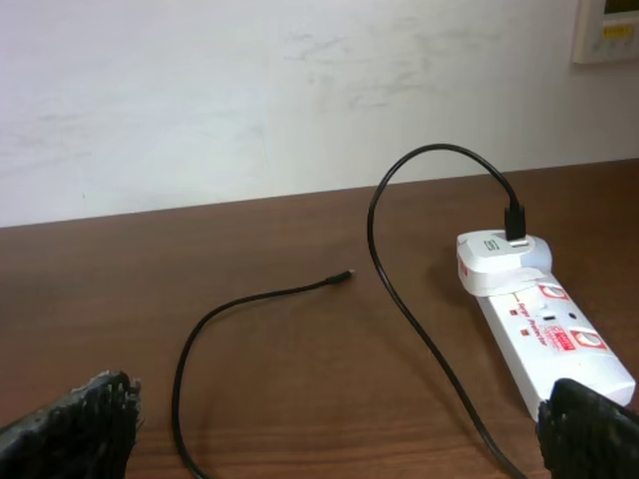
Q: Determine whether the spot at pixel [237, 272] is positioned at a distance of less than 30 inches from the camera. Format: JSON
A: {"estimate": true}
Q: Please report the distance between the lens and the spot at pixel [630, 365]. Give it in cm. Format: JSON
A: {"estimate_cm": 29.3}
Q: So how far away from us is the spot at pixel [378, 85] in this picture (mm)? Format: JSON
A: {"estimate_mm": 555}
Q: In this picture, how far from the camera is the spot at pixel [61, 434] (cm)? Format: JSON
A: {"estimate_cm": 7.3}
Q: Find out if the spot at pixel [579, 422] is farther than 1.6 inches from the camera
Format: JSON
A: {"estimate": true}
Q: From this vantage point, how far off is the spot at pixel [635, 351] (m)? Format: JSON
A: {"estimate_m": 0.302}
